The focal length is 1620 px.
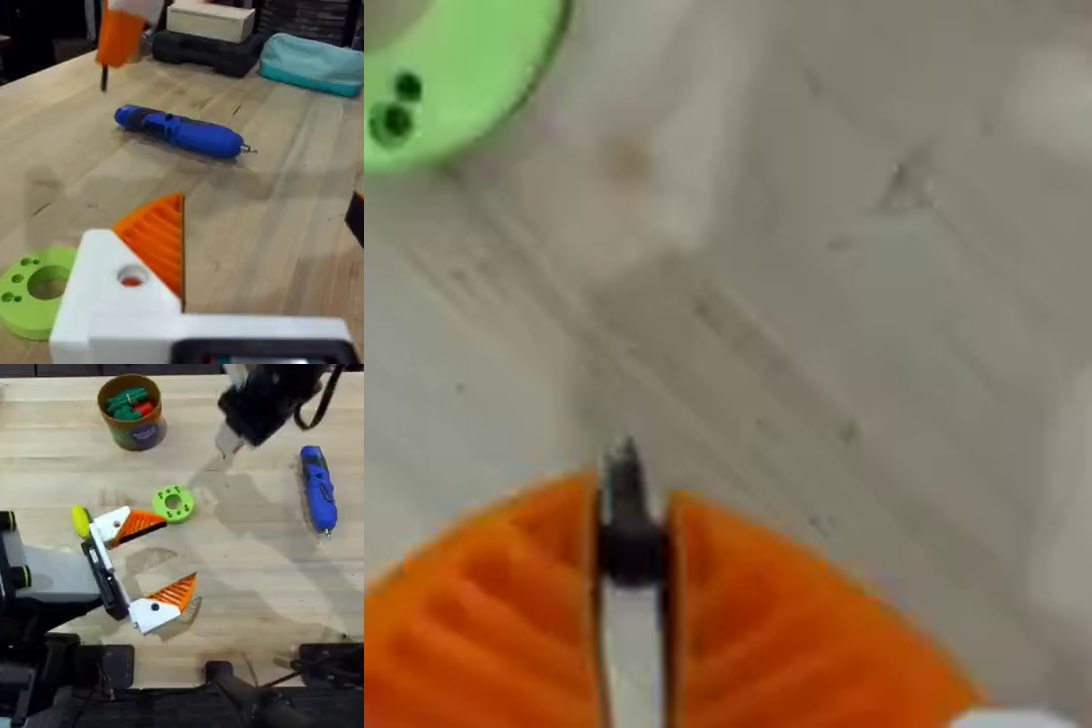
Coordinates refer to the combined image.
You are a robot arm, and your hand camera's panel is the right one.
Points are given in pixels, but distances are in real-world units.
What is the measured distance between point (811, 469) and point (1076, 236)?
0.264 ft

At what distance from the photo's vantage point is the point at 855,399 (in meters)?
0.383

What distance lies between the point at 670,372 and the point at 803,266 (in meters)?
0.039

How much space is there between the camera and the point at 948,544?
0.393m

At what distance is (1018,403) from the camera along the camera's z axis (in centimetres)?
38.5

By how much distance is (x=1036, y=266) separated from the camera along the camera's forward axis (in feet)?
1.235

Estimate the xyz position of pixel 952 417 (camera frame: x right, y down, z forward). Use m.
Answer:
(0.052, 0.013, 0.385)

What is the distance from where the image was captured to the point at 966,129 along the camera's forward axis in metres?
0.368

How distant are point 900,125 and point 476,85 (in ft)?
0.309

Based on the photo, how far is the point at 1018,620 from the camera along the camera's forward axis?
1.311 feet

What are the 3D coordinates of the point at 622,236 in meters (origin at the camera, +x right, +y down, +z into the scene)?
(-0.025, -0.029, 0.371)

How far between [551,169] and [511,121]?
1.4 cm

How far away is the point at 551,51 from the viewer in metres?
0.354

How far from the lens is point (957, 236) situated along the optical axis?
374 mm
